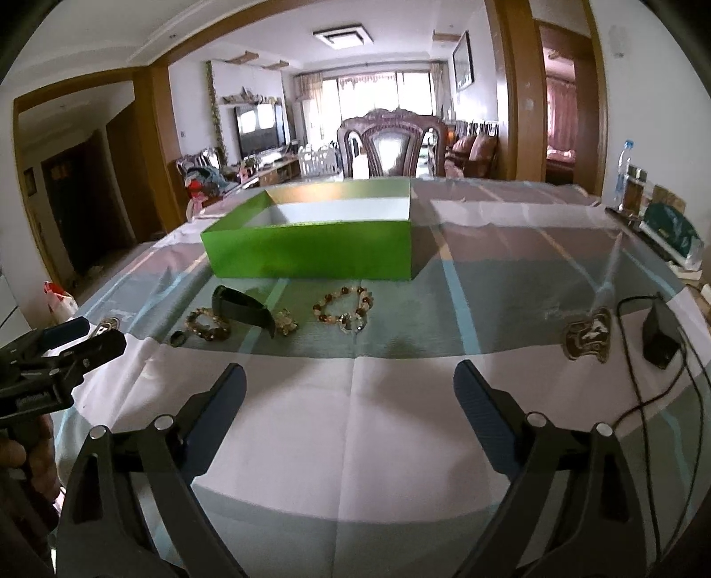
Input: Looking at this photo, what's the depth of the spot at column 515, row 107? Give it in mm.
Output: Close to 1496 mm.
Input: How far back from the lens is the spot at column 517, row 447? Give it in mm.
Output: The spot at column 517, row 447 sits about 57 mm away.
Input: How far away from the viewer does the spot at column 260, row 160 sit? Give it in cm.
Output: It's 389.3 cm away.
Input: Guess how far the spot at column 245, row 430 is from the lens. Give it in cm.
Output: I'd estimate 17.3 cm.
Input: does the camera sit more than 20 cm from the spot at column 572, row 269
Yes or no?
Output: yes
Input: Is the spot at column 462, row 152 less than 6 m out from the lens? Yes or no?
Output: yes
